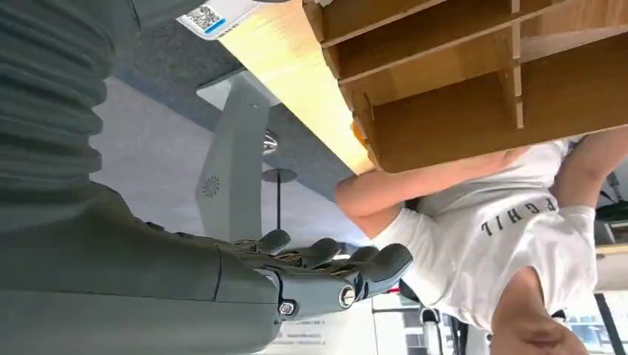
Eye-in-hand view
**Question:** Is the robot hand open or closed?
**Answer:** The robot hand is open, with its fingers extended.

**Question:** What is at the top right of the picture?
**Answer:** It is a brown wooden shelf unit with compartments.

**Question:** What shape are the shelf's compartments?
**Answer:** The compartments are rectangular.

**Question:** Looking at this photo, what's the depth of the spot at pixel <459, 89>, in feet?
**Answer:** Approximately 0.8 feet.

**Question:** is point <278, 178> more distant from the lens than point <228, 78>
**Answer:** Yes.

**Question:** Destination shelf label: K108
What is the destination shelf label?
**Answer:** K108

